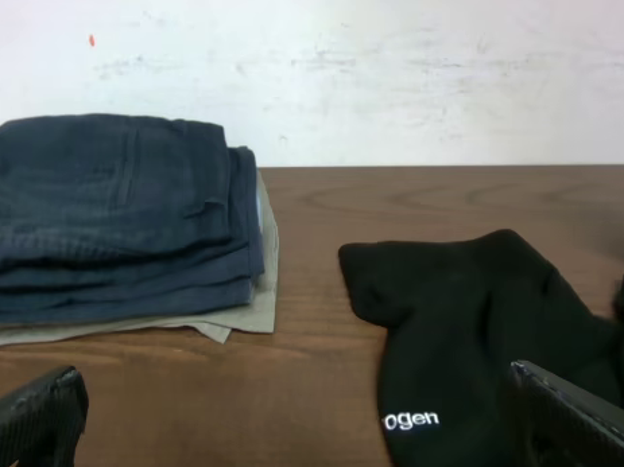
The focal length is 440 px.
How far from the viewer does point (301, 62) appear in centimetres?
54.3

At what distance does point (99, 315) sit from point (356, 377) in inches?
7.36

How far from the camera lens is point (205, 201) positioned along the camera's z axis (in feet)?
1.182

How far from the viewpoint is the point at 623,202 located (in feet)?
1.815

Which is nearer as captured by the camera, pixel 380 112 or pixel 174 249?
pixel 174 249

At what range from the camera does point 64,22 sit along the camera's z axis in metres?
0.496

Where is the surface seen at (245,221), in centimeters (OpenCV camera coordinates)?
(-5.6, -1.0, 36.9)

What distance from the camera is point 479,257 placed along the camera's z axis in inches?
16.16

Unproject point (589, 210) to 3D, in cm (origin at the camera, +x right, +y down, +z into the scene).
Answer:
(33.1, -2.7, 53.2)

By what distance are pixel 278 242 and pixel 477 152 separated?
1.147 ft

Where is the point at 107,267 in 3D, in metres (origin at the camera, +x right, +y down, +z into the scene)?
(-0.149, 0.024, 0.311)

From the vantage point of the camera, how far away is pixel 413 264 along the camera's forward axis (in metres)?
0.402

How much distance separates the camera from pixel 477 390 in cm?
29.4

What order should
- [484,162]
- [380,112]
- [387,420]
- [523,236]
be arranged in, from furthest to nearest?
[484,162], [380,112], [523,236], [387,420]

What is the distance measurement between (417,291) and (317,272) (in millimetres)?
92

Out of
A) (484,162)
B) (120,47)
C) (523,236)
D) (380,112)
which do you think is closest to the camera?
(523,236)

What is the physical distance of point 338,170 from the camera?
0.607 metres

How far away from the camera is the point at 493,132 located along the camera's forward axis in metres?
0.612

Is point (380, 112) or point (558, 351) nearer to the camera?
point (558, 351)

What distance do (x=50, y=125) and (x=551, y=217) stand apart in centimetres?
55.8

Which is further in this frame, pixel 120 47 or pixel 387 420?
pixel 120 47

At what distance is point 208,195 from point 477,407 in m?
0.257
